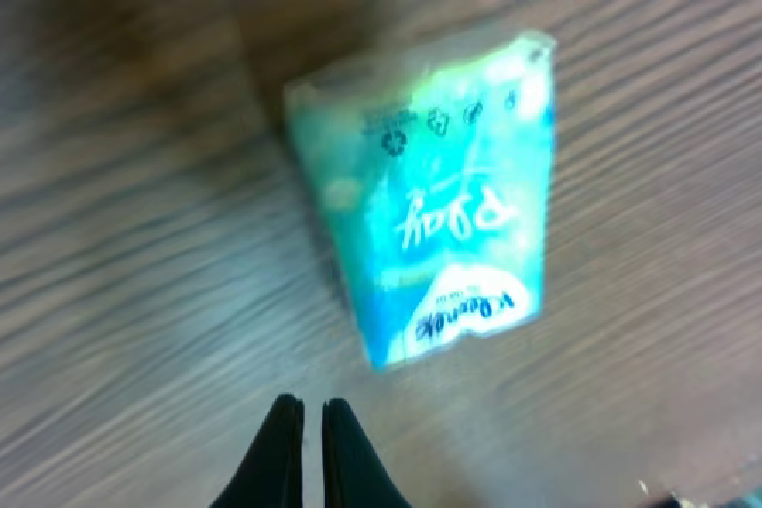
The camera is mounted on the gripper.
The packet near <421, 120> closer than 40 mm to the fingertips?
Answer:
No.
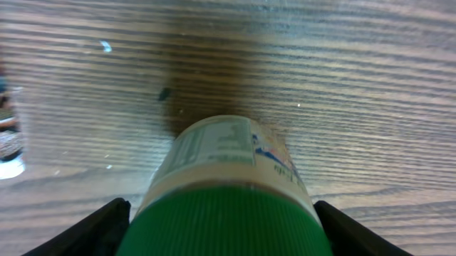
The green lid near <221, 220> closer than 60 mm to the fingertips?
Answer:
Yes.
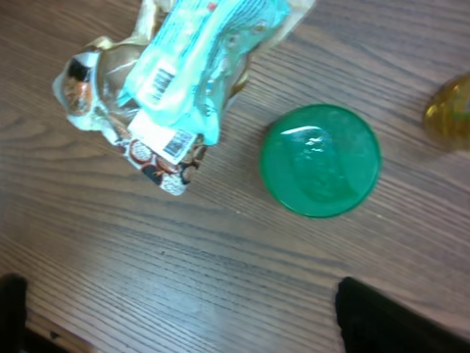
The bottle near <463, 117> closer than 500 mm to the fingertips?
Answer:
Yes.
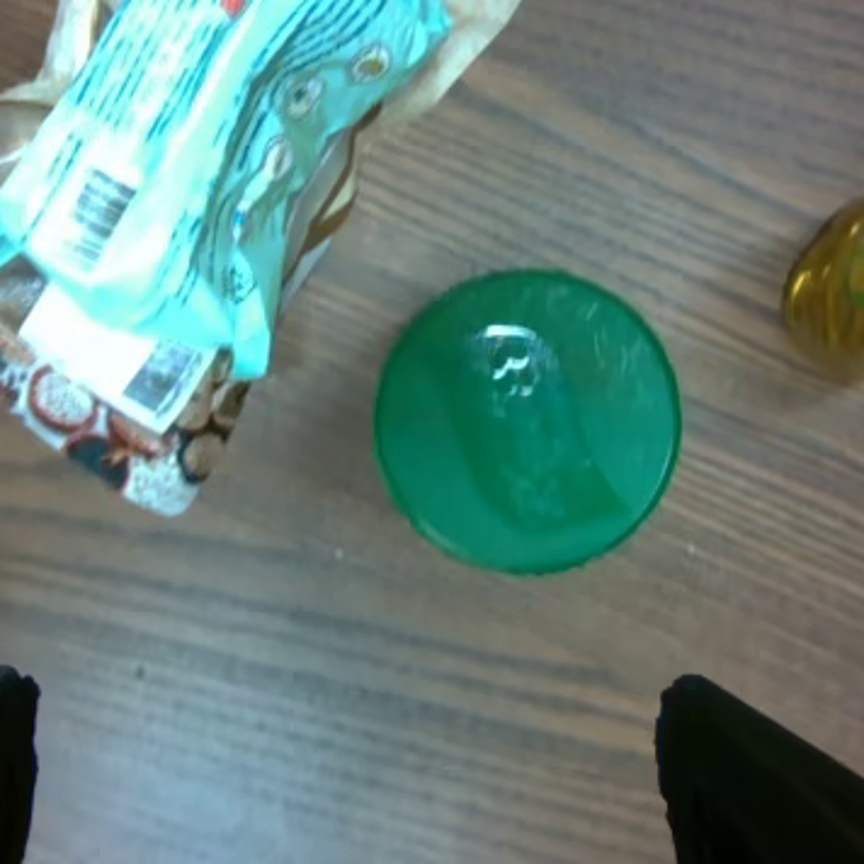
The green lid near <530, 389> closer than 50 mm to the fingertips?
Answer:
No.
